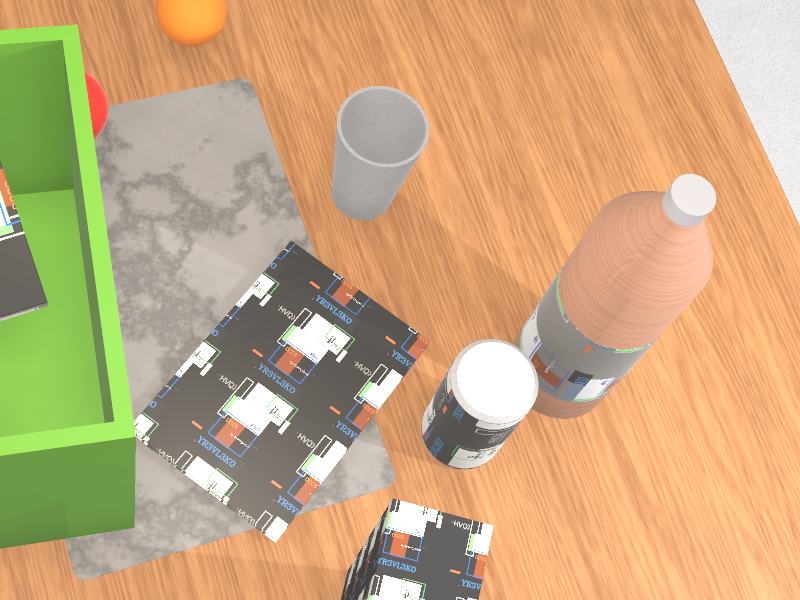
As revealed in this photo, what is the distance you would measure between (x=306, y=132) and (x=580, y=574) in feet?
1.442

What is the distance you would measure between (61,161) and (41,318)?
12.5cm

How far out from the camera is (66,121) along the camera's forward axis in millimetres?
1058

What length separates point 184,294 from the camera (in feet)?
3.738

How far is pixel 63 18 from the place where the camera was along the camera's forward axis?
4.014 ft

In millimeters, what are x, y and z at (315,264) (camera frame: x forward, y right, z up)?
(1160, -70, 29)

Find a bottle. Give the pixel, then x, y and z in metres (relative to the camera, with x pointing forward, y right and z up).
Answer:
(618, 293), at (0.945, 0.147, 0.004)

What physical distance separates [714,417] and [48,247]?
1.857 feet

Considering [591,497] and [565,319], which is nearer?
[565,319]

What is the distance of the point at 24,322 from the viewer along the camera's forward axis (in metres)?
1.103

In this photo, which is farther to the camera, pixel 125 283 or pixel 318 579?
pixel 125 283

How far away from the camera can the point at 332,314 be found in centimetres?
114.5

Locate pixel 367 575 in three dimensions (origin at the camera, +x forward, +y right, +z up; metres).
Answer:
(0.913, -0.021, -0.179)

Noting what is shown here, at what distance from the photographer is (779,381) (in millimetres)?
1204

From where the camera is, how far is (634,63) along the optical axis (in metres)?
1.311

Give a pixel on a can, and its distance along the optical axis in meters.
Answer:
(479, 403), 1.014 meters

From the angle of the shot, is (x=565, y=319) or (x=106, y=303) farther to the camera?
(x=565, y=319)

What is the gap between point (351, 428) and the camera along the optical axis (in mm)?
1108

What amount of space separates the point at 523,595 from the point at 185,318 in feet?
1.133
